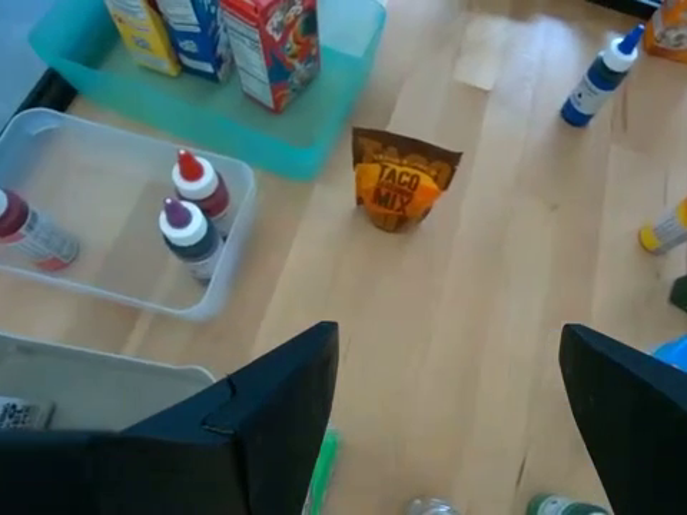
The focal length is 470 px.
How far ahead of the fingertips is the red box at (x=272, y=26), measured along the gripper's pointing direction? (in m) Format: JSON
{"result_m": 0.314}
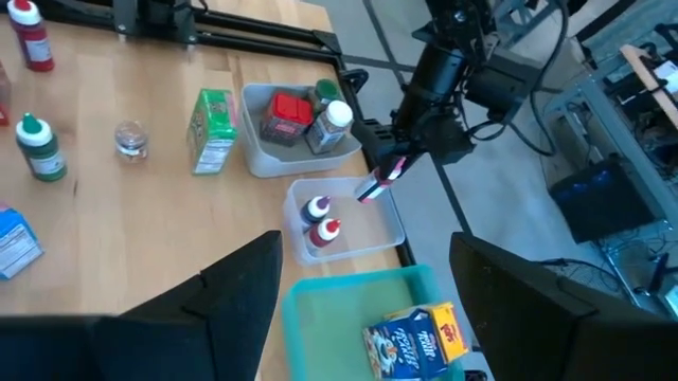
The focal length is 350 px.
How far ahead of the fingertips is the green-capped bottle at (x=36, y=139), measured along the gripper's pointing direction? (in m) Format: JSON
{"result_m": 0.264}
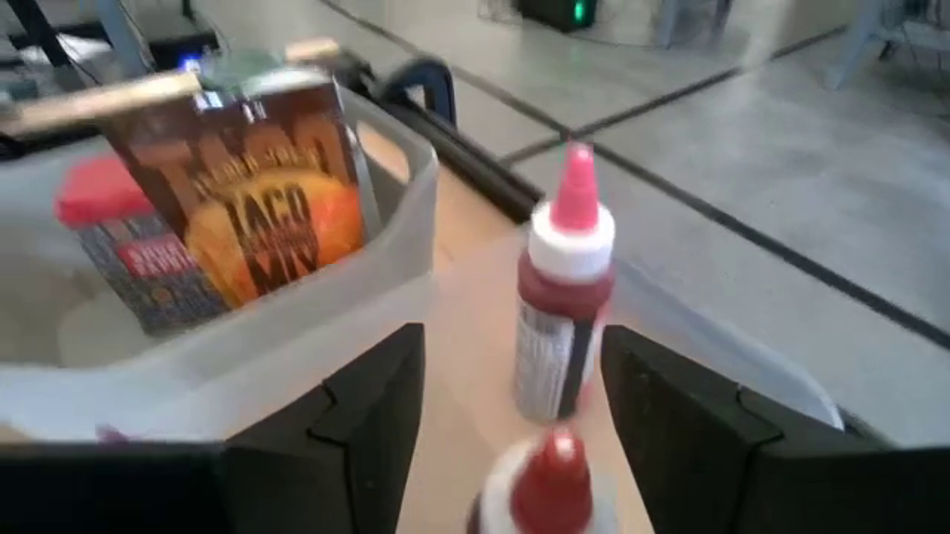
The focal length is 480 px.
How far ahead of the fingertips is the small bottle at (x=566, y=272), measured along the gripper's pointing direction? (in m) Format: JSON
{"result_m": 0.048}
